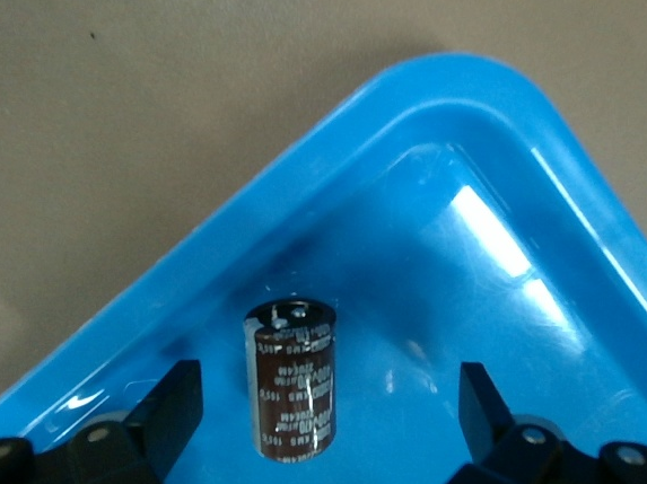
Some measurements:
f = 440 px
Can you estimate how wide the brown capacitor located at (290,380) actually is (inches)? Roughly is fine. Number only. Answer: 1
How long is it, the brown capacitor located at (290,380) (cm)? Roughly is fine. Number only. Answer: 5
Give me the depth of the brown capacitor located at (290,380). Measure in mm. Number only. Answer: 134
